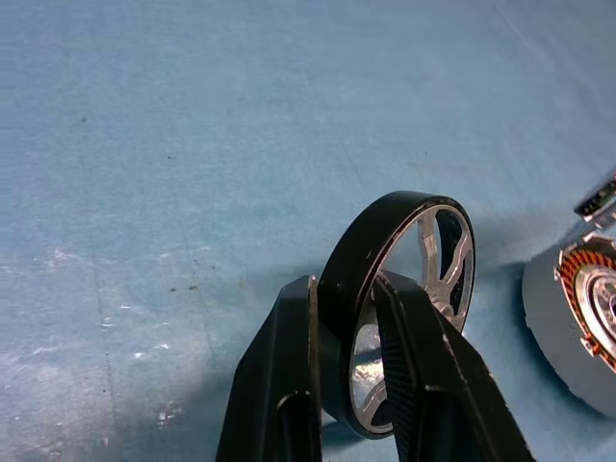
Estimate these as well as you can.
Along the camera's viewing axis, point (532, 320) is 19.5 centimetres out.
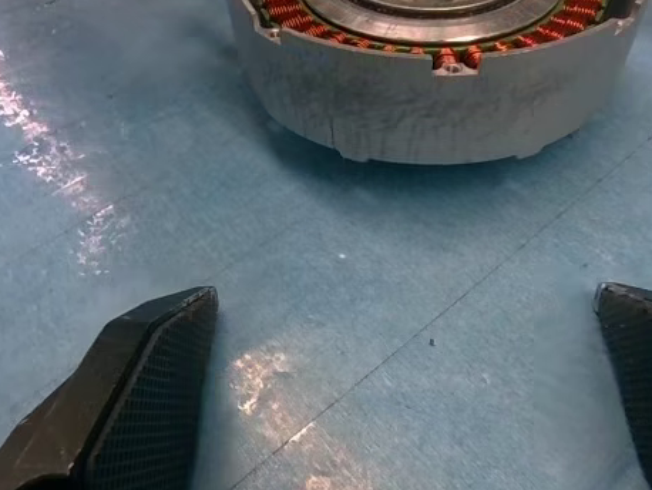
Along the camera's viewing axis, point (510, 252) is 11.3 centimetres out.
